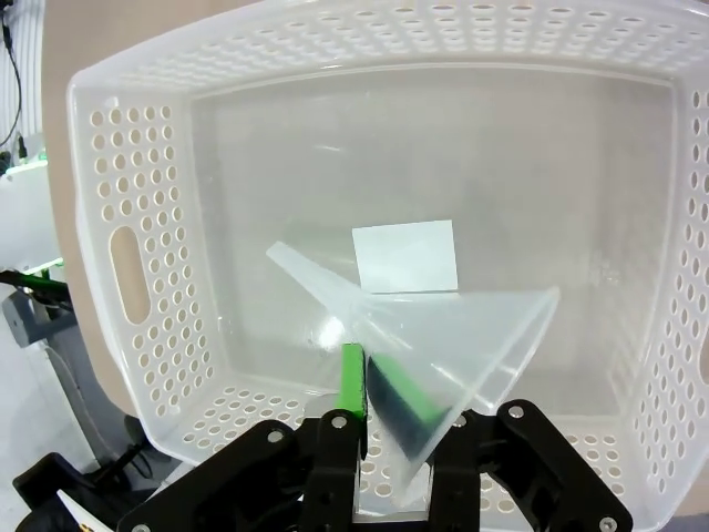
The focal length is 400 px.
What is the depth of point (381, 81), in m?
0.169
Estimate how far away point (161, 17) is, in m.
0.191
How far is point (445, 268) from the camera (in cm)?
19.0
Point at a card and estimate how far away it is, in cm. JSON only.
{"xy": [407, 255], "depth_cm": 19.4}
